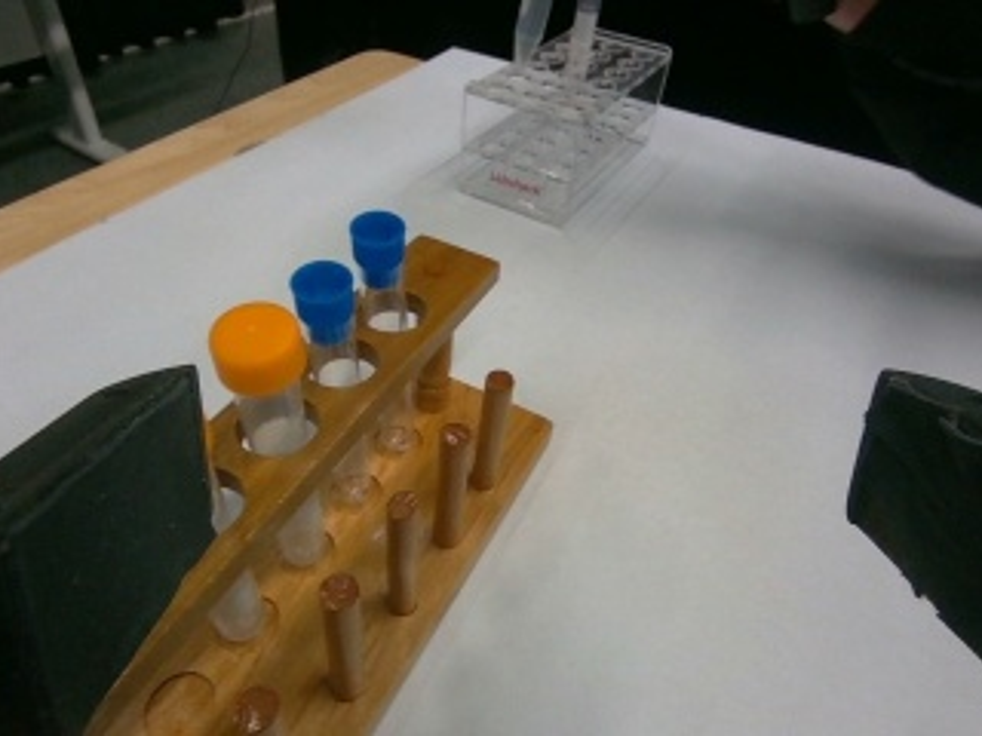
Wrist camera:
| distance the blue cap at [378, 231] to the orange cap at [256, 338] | 2 in |
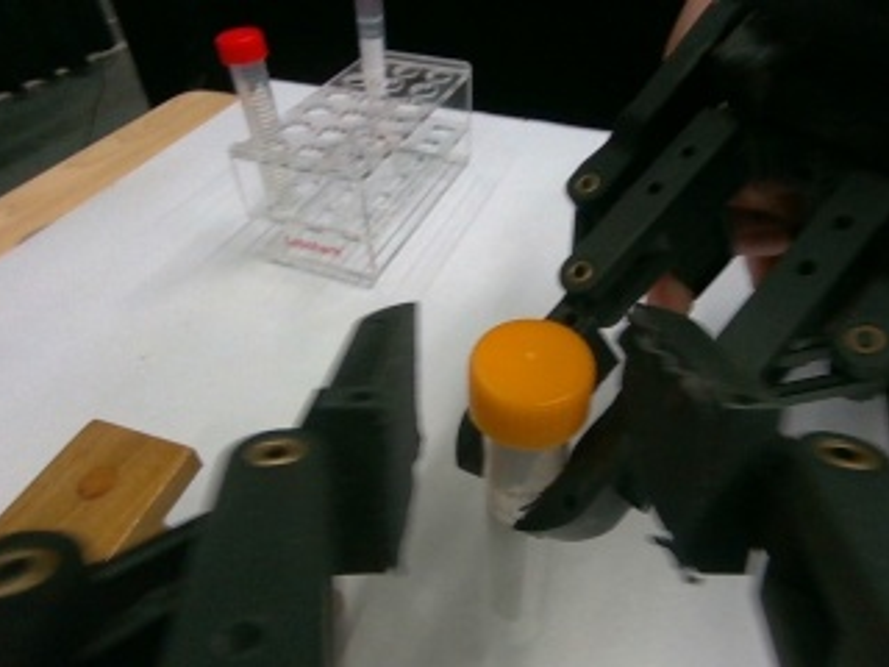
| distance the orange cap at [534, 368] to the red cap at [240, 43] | 10 in |
